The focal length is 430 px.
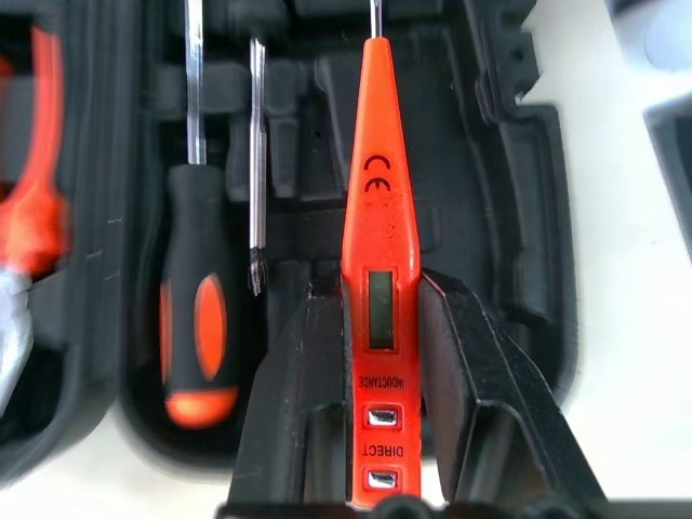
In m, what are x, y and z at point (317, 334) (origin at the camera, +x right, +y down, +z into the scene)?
(-0.005, 0.012, 0.071)

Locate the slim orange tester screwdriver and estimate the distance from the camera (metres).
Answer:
[376,248], 0.092 metres

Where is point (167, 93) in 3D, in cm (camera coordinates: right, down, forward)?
(-6.4, -6.0, 15.1)

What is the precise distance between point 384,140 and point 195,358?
8.6 cm

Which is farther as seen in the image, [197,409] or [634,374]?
[634,374]

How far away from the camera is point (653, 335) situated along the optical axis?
0.15m

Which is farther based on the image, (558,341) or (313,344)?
(558,341)

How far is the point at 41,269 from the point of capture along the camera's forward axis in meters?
0.14

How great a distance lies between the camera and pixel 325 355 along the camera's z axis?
0.215 feet

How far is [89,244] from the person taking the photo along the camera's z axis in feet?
0.45

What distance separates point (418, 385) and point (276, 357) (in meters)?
0.04

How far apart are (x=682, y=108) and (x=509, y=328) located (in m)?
0.12

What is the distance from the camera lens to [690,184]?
16.2cm

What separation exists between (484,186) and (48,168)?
152 mm

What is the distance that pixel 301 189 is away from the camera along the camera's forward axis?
0.492 ft

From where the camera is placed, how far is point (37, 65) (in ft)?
0.53

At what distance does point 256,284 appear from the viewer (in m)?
0.14

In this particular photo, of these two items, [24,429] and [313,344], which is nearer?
[313,344]
